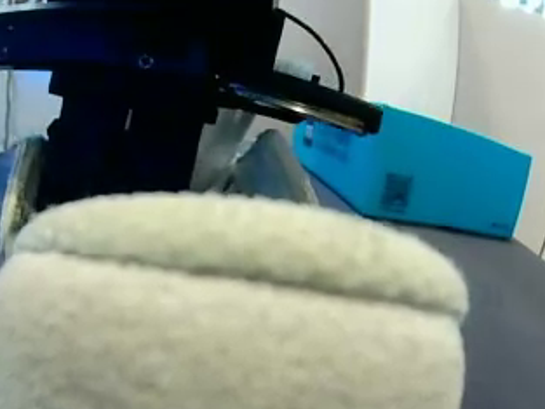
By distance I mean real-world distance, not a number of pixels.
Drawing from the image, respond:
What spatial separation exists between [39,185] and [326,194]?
45.7cm

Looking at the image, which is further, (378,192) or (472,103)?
(472,103)

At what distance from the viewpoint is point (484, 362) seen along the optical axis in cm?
20.6

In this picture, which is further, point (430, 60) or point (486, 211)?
point (430, 60)

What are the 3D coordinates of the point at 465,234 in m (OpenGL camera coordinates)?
(0.283, -0.025, -0.483)

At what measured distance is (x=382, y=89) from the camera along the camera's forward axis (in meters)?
1.74

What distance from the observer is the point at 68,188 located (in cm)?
9.6

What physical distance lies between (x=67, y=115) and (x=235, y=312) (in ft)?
0.28

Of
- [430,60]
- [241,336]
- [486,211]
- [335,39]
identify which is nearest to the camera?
[241,336]

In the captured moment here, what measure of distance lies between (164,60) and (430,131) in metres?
0.41

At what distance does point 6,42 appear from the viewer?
8.0 centimetres

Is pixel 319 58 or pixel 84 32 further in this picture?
pixel 319 58

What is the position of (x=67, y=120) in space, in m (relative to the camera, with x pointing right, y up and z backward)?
(-0.057, 0.027, -0.093)

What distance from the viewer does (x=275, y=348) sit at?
3.9 cm

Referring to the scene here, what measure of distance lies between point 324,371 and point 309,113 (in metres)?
0.08

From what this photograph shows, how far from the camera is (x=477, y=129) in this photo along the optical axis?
6.545 feet

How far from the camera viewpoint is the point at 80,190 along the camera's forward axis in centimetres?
9.7

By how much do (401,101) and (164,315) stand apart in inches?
79.51

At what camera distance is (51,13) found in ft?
0.26

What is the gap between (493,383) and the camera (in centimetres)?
18.6

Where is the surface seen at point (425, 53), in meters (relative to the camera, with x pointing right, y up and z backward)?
(0.889, 0.881, -1.828)

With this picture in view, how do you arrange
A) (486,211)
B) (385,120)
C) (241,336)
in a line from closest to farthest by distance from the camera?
(241,336) → (385,120) → (486,211)

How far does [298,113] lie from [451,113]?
7.770ft
